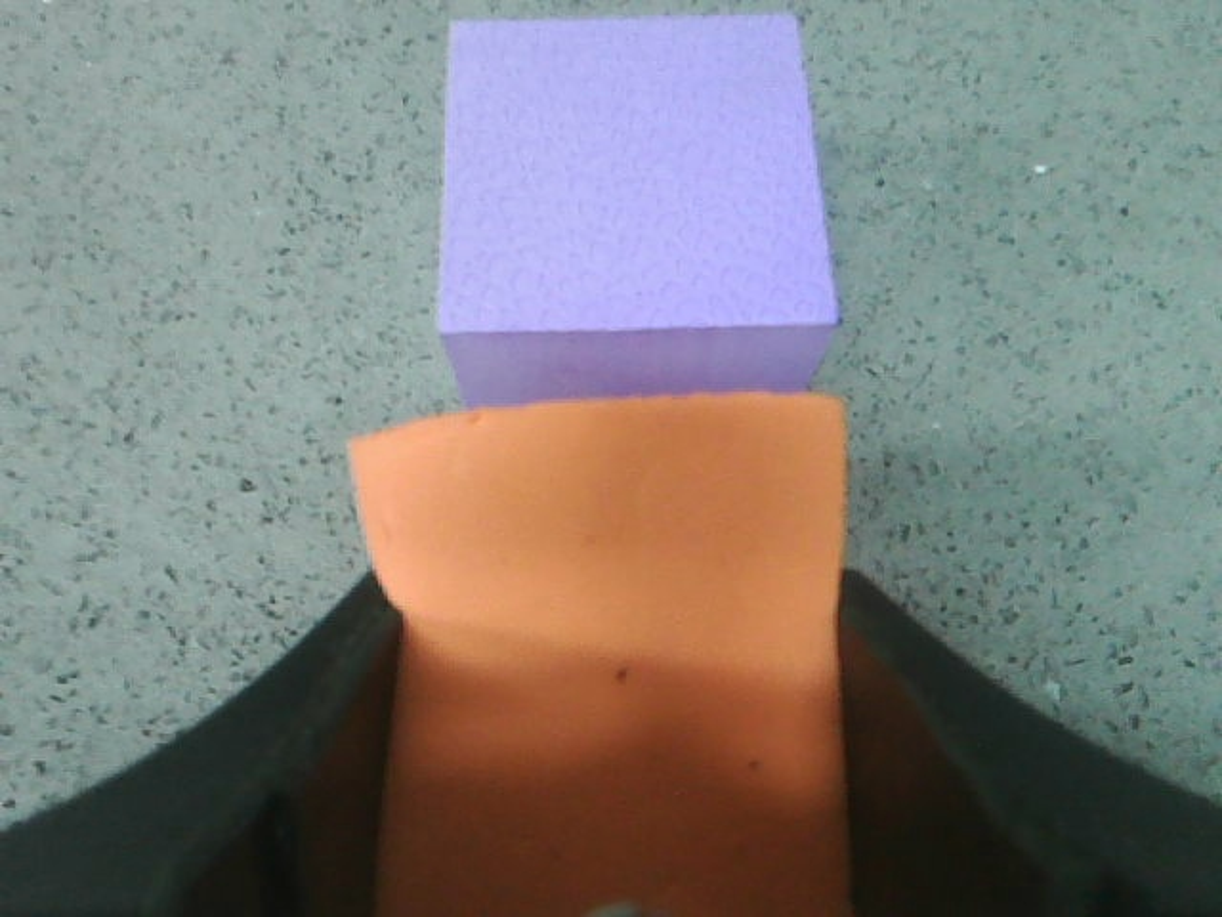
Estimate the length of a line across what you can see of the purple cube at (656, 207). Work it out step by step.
Real size ~ 5.9 cm
Endpoints: (444, 213), (824, 203)
Size in pixels = sqrt((824 - 444)**2 + (213 - 203)**2) = 380 px
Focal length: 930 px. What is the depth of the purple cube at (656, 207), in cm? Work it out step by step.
Depth = focal length * real size / size in pixels = 930 * 5.9 / 380 = 14.4 cm
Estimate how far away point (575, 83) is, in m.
0.157
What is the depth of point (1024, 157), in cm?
22.3
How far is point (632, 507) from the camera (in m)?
0.103
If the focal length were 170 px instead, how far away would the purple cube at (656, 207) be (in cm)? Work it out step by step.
Depth = focal length * real size / size in pixels = 170 * 5.9 / 380 = 2.6 cm
